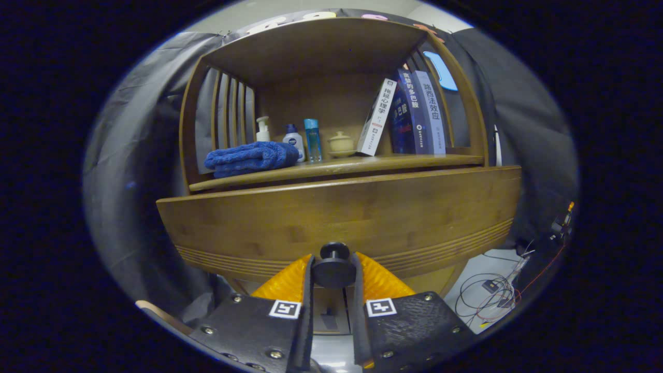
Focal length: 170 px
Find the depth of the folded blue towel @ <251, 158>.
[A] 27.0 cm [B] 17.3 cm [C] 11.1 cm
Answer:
A
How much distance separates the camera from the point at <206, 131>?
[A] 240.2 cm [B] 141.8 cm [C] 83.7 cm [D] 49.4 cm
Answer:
D
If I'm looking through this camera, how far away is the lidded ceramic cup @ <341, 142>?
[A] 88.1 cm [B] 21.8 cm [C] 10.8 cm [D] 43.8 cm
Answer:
D
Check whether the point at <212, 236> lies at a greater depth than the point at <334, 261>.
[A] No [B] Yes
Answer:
B
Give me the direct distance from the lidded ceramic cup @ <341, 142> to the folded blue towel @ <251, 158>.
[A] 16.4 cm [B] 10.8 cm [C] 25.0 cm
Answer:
C
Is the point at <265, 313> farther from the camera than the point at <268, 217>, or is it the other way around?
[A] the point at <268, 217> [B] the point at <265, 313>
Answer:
A
